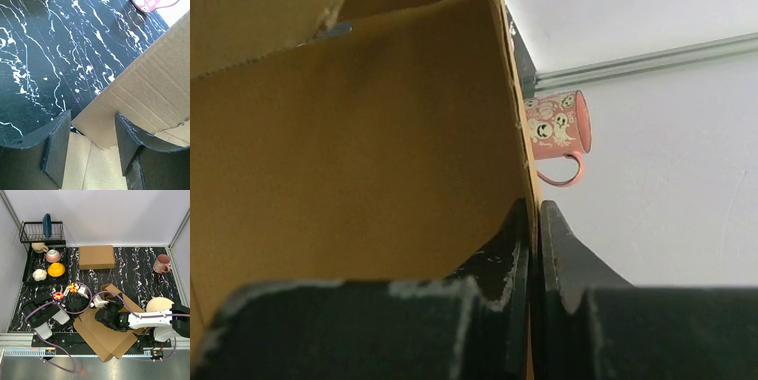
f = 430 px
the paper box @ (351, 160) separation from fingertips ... 7.9 centimetres
